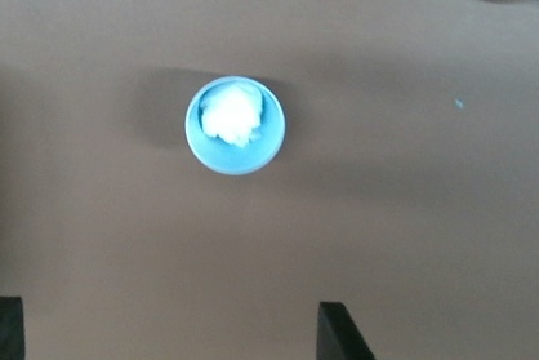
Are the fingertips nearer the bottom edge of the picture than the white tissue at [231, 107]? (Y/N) Y
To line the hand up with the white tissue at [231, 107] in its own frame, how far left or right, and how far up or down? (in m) Right by 0.035m and up by 0.066m
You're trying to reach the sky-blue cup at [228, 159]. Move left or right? Right
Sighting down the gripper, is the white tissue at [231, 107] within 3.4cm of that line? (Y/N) N
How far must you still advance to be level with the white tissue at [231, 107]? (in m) 0.275m
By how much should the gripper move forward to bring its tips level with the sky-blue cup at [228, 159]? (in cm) 26.9cm
